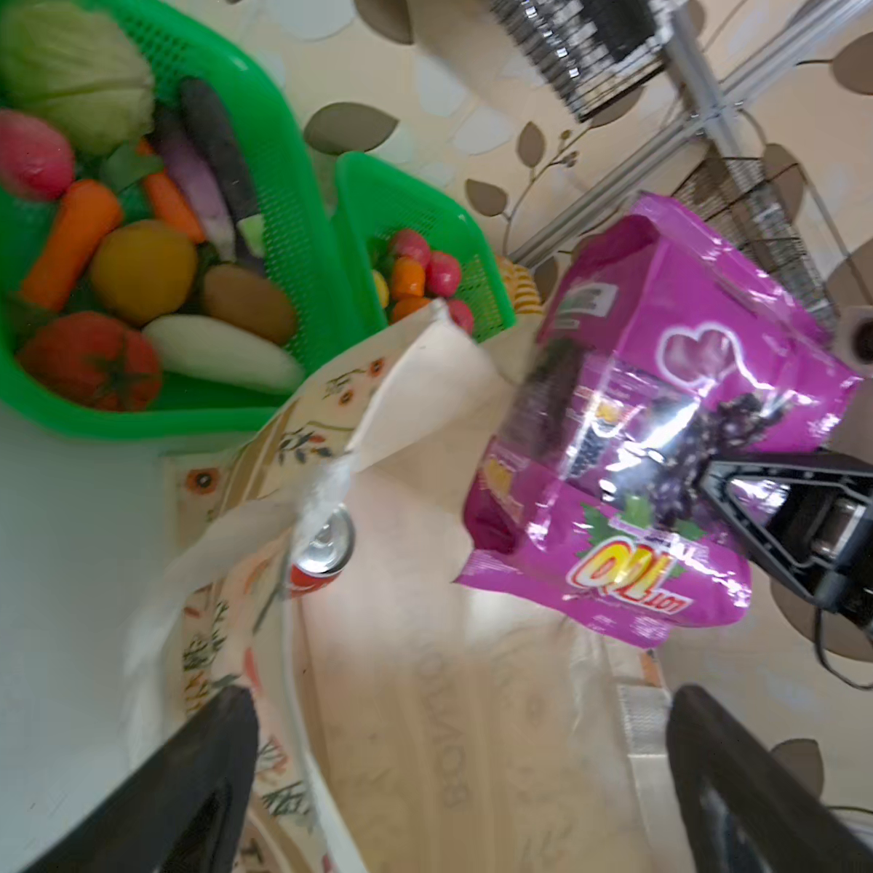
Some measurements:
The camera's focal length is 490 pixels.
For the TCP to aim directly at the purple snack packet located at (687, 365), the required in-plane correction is 3.6 inches to the right and 1.0 inches up.
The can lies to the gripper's left.
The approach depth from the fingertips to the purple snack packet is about 4.8 inches.
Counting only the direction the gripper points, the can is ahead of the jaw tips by 7.6 inches.
